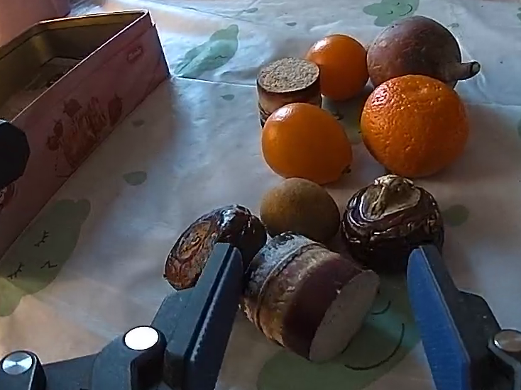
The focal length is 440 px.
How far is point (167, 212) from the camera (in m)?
0.185
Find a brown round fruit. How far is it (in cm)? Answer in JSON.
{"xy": [414, 52], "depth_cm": 20.1}
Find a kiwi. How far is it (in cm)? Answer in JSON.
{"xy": [300, 208], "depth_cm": 15.4}
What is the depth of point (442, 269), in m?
0.100
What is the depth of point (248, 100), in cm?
25.3
